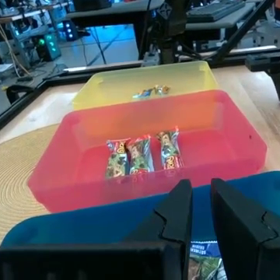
> Project the fingertip-to-red plastic tray seen at <236, 136> vector onto the approach axis: how long is it, in m? Reply in plain English.
Along where the gripper points, the separation between its tips and the red plastic tray seen at <236, 136> is 0.252 meters.
> What's the lateral misalignment of the red plastic tray seen at <236, 136> relative to the jaws, in m? Reply in plain English.
Relative to the jaws, the side-to-side position of the red plastic tray seen at <236, 136> is 0.077 meters right.
